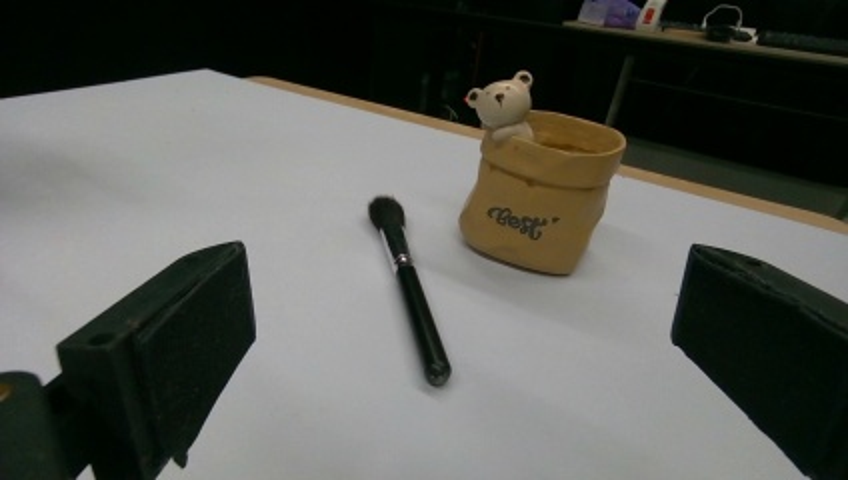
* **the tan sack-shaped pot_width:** 72 mm
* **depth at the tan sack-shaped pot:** 238 mm
